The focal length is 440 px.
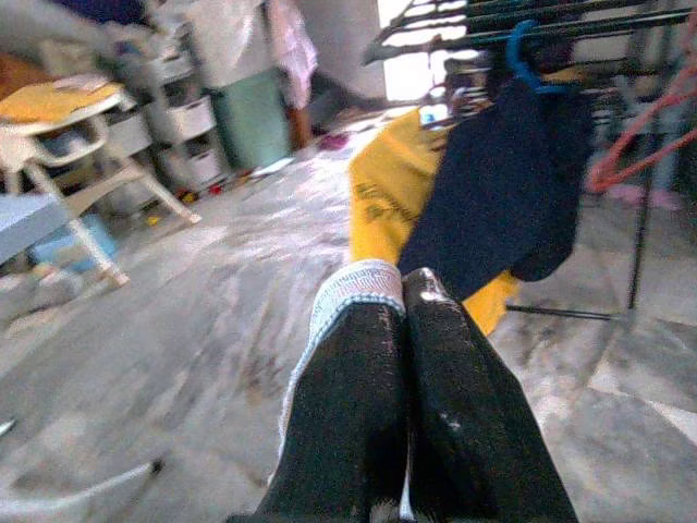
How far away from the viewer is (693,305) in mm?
1181

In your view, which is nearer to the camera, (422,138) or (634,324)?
(422,138)

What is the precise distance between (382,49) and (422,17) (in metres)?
0.163

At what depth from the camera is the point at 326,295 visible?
8.6 centimetres

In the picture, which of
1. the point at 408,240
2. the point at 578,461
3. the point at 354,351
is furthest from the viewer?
the point at 578,461

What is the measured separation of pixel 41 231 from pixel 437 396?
0.860m

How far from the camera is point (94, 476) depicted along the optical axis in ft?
3.485

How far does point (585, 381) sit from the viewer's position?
105.2 cm

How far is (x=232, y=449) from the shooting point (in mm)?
1064

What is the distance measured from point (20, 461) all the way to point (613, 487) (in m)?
1.415

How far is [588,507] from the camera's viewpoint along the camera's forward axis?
84.8 centimetres

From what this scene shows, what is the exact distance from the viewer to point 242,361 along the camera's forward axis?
1.298 meters

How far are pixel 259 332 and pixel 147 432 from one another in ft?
1.341

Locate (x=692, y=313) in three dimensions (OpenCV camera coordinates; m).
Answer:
(0.911, 0.156, 1.162)

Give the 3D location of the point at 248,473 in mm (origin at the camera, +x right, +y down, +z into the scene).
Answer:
(-234, 504, 1005)

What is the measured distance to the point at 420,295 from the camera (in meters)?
0.081

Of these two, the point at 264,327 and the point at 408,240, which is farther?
the point at 264,327

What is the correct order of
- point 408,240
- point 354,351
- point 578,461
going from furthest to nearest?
1. point 578,461
2. point 408,240
3. point 354,351

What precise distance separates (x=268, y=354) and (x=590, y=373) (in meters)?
0.865

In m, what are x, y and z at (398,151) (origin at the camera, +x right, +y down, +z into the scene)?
(0.075, -0.161, 0.684)

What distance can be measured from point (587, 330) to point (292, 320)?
2.802 feet

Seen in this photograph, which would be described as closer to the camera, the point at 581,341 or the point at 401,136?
the point at 401,136

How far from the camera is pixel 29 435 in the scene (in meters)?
1.203
